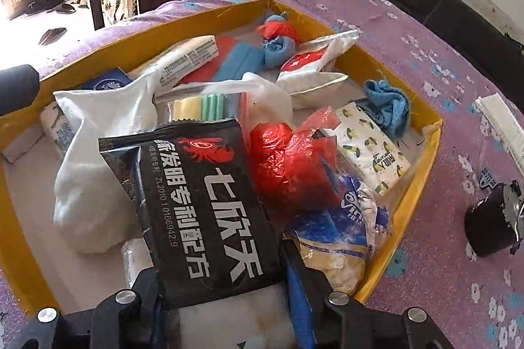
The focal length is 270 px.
Measured across, the black packet comes to 4.8 cm.
The camera sees the lemon-print tissue pack at a depth of 17.6 cm.
A string stretched from the yellow tray near x=132, y=50 to the black packet near x=208, y=234 would measure 17.3 cm.
The depth at the yellow tray is 19.5 cm.
The black packet sits 9.6 cm from the camera.
